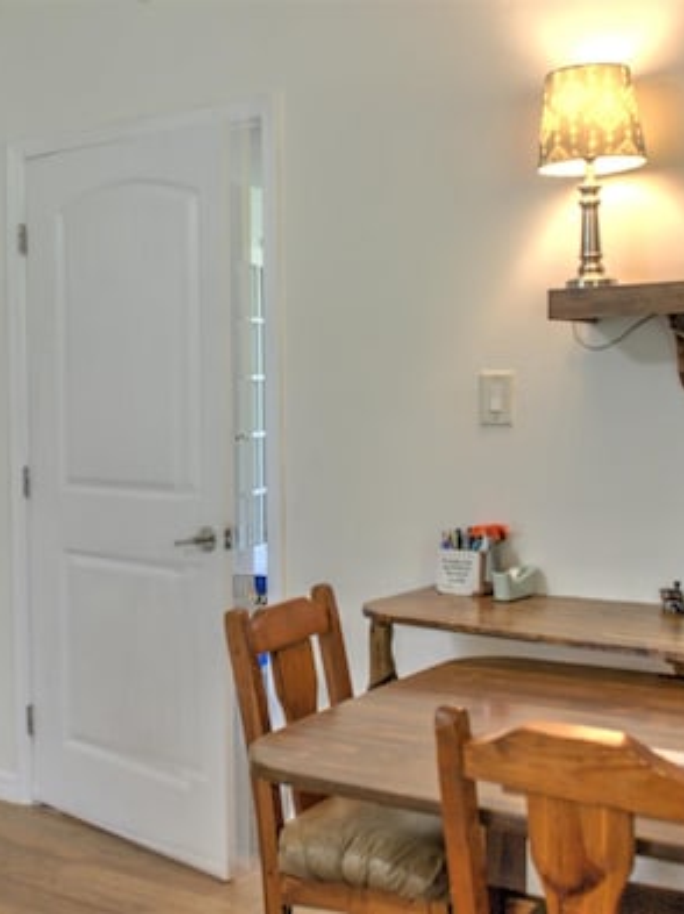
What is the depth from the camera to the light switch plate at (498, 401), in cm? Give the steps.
Opposite edges: (496, 369), (496, 426)
Actual span across the line of sight ≈ 13.3 cm
Span in pixels = 426 - 369 = 57 px
Focal length ≈ 1170 px
Distance = focal length × actual span / span in pixels = 1170 × 13.3 / 57 = 273.0 cm
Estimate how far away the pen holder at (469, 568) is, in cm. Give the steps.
Opposite edges: (435, 570), (495, 570)
Actual span across the line of sight ≈ 13.6 cm
Span in pixels = 495 - 435 = 60 px
Distance = focal length × actual span / span in pixels = 1170 × 13.6 / 60 = 265.2 cm
